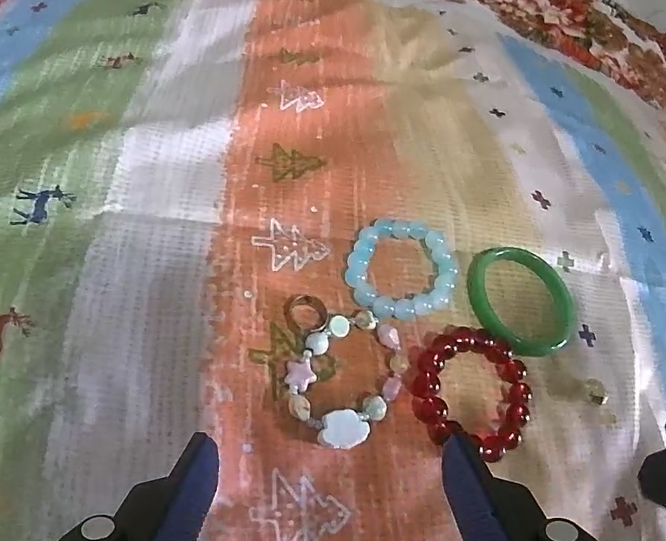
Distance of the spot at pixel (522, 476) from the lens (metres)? 0.196 metres
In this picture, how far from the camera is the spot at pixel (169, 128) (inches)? 10.5 inches
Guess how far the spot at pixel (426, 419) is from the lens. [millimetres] 200 millimetres
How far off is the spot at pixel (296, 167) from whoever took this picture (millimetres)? 275 millimetres
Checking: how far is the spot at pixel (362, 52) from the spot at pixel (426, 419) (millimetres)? 330 millimetres
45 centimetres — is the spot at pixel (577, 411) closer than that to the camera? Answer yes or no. yes
